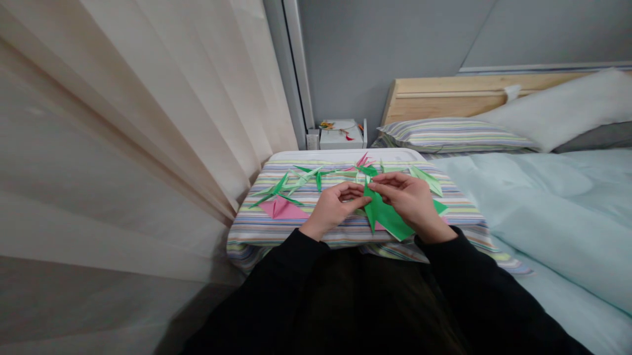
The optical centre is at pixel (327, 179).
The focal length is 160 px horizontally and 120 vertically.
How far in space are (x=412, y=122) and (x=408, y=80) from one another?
39.6 centimetres

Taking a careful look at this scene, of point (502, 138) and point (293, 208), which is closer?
point (293, 208)

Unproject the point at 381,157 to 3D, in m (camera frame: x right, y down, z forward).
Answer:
(0.171, -0.094, 0.500)

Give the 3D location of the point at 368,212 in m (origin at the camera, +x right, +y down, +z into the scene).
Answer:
(0.072, 0.077, 0.275)

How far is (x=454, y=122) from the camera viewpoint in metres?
0.802

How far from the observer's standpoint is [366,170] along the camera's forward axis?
40.2cm

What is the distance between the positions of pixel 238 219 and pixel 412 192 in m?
0.329

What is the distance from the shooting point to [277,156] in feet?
1.740

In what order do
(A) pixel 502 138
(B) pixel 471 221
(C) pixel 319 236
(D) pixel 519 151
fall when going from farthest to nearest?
(D) pixel 519 151
(A) pixel 502 138
(B) pixel 471 221
(C) pixel 319 236

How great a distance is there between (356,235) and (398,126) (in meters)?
0.905

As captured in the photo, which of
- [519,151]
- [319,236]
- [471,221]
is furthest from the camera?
[519,151]

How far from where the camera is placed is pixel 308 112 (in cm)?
94.9

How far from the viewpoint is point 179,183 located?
0.231 m

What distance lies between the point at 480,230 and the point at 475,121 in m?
0.895

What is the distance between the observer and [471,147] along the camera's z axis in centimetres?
83.5

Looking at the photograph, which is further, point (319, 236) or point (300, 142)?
point (300, 142)

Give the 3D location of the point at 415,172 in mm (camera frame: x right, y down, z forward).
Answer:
(226, -25, 405)

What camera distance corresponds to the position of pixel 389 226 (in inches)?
11.30

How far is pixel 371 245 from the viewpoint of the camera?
1.256 feet

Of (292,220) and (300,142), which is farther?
(300,142)

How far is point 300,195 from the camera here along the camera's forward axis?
1.181 ft

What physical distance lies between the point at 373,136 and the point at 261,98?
1.115m

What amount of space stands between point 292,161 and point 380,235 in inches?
13.32
